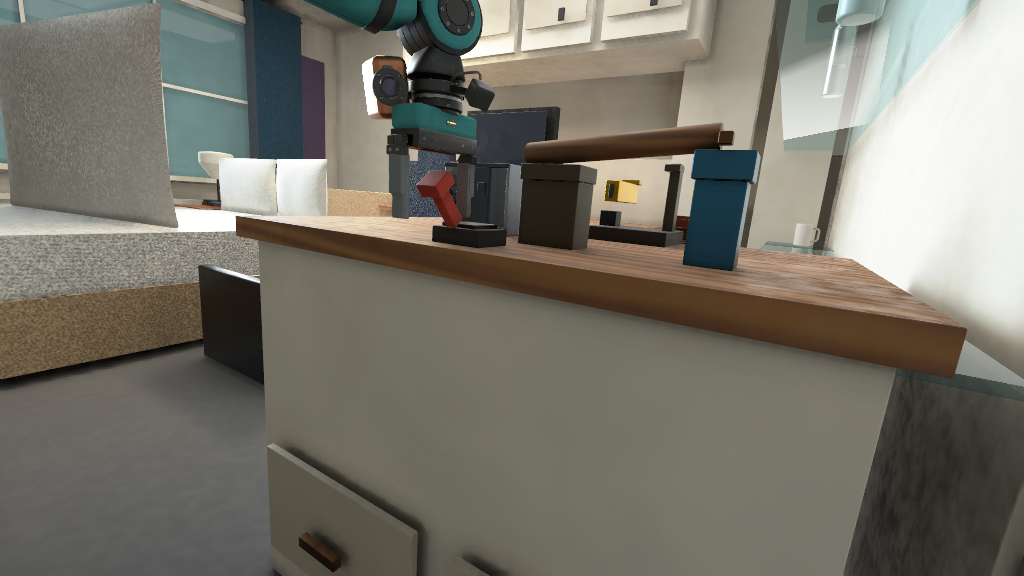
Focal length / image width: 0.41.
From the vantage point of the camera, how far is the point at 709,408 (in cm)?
44.5

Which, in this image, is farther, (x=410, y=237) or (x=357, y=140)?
(x=357, y=140)

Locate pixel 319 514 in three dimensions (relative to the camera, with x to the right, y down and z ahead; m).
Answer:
(-0.354, 0.416, 0.801)

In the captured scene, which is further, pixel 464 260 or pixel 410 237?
pixel 410 237

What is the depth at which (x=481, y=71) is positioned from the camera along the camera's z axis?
336.2cm

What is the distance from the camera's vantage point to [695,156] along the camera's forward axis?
54.3 centimetres

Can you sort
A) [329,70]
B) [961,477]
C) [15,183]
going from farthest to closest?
[329,70], [15,183], [961,477]

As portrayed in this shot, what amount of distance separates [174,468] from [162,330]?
1081mm

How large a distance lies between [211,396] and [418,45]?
182.3cm

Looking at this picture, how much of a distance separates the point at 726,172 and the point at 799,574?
0.430 meters

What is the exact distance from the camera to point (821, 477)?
15.78 inches

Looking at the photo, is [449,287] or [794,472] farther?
[449,287]

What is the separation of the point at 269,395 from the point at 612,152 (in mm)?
824

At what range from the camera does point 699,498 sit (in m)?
0.463

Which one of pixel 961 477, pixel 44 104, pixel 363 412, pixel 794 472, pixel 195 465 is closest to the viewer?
pixel 794 472

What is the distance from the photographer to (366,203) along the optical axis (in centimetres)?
331.8

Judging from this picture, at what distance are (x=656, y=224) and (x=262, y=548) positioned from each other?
9.377 feet

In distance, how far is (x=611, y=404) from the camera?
1.648 feet

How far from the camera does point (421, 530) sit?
70.9 centimetres

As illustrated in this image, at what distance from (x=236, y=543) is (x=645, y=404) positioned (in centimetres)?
112.0

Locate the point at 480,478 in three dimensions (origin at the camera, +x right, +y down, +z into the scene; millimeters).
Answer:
(-45, 273, 625)

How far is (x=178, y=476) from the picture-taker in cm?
128.5

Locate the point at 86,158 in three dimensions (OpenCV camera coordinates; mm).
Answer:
(-2318, -706, 2376)
